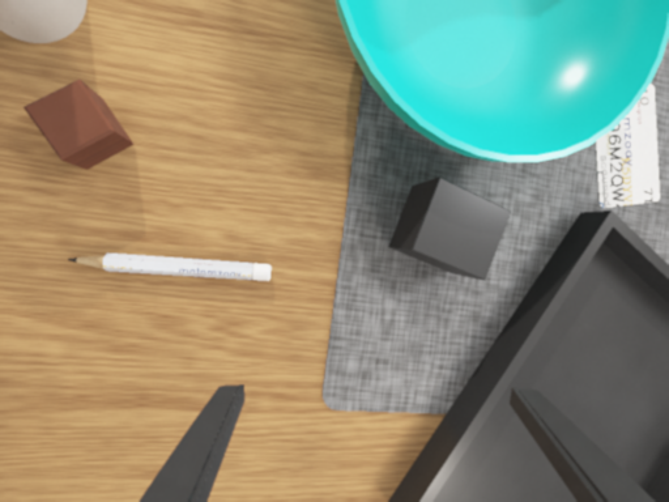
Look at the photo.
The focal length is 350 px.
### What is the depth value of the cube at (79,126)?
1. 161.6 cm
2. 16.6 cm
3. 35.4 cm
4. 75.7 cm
2. 16.6 cm

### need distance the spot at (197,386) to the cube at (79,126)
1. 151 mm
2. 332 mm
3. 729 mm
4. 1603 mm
1. 151 mm

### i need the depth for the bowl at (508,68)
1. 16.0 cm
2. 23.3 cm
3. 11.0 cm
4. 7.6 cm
2. 23.3 cm

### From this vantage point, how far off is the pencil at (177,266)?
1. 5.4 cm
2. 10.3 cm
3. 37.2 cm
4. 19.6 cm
4. 19.6 cm

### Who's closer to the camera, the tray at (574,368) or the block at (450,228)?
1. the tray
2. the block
2. the block

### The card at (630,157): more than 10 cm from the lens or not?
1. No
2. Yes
2. Yes

